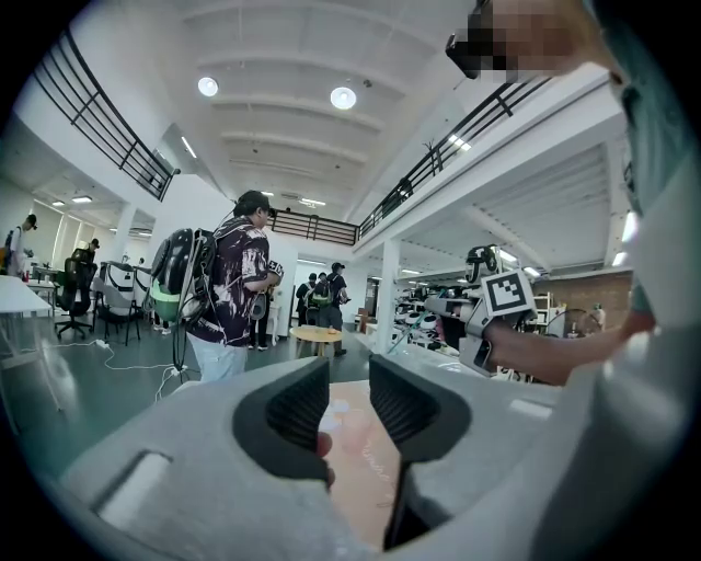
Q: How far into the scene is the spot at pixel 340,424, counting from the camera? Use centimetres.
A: 41.9
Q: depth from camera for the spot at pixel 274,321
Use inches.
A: 119.6
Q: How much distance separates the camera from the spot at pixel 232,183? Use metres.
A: 5.506
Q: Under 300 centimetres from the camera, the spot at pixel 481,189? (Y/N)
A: Y
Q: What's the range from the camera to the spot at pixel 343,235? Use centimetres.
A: 564.4
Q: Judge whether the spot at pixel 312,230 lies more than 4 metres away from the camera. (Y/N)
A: Y
